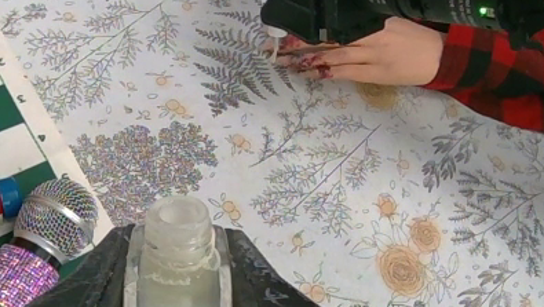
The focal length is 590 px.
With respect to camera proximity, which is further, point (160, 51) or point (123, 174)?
point (160, 51)

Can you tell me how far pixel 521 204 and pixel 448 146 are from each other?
81mm

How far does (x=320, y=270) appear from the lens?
45.3cm

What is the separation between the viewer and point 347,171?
19.97 inches

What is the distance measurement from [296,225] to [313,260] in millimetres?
30

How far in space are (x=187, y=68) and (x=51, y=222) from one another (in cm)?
20.0

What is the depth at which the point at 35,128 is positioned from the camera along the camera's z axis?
42.1cm

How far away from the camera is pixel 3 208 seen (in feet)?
1.16

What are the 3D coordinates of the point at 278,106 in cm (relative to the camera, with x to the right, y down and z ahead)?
(0.4, -4.0, 51.4)

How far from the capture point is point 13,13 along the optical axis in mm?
463

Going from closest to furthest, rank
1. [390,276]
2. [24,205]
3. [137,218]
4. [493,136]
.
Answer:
[24,205] < [137,218] < [390,276] < [493,136]

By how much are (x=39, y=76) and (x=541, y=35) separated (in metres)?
0.49

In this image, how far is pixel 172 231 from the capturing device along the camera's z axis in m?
0.11

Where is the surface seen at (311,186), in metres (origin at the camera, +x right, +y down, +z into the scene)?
(0.030, 0.027, 0.487)

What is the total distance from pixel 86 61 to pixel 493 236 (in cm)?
37.2

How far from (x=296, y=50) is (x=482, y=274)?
0.24m

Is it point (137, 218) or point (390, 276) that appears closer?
point (137, 218)

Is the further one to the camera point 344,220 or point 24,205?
point 344,220

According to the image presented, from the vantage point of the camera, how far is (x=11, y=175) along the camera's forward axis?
0.40m

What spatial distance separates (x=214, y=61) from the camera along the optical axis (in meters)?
0.51

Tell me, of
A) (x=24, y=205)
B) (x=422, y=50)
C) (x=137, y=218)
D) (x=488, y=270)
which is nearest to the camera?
(x=24, y=205)

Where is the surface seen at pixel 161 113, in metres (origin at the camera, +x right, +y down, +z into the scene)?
(-0.089, -0.032, 0.468)

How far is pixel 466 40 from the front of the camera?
1.811 feet
